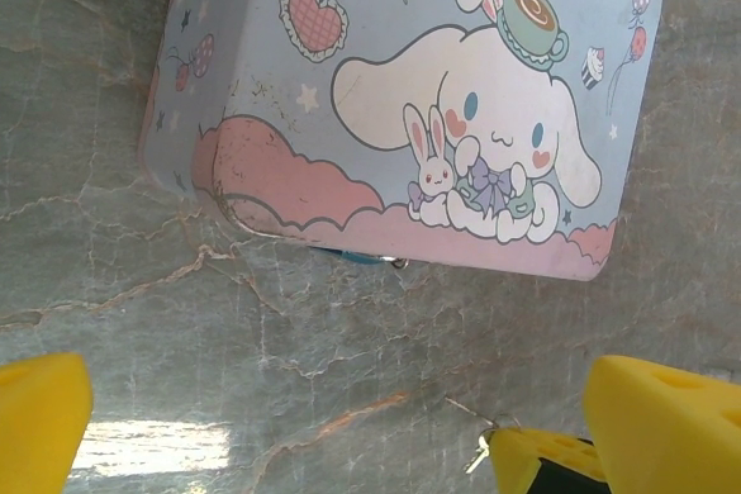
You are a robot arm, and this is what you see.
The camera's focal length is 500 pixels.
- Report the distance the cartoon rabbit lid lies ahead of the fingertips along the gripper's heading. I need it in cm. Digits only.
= 6.2
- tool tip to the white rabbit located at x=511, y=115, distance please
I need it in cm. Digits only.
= 10.1
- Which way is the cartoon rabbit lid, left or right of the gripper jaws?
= right
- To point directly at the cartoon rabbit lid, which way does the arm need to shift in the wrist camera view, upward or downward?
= up
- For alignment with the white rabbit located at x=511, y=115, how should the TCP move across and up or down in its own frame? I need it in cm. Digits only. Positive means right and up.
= 5.4, 2.7
